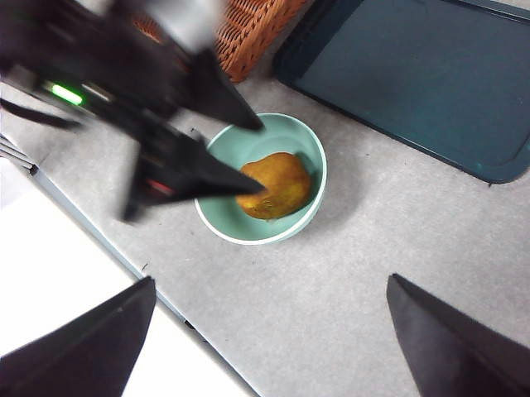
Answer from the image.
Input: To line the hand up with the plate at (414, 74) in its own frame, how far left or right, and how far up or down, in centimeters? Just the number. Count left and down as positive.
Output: (-13.6, -5.2)
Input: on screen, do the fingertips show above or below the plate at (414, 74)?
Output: below
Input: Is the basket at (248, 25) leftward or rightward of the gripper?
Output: left
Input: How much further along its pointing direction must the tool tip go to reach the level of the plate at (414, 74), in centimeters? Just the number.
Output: 27.3
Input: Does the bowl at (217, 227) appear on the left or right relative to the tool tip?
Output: left
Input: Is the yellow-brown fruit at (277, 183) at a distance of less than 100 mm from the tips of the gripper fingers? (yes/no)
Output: no
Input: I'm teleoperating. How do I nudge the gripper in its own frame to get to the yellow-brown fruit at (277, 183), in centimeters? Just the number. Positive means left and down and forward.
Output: (-0.4, 3.2, 19.7)
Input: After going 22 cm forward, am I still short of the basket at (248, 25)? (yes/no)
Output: yes
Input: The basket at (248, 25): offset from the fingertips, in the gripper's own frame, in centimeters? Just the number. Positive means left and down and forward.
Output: (2.2, -9.7, 29.6)
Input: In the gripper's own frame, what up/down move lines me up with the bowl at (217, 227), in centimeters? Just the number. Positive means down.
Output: 7.0
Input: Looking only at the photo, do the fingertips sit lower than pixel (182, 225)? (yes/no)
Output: yes
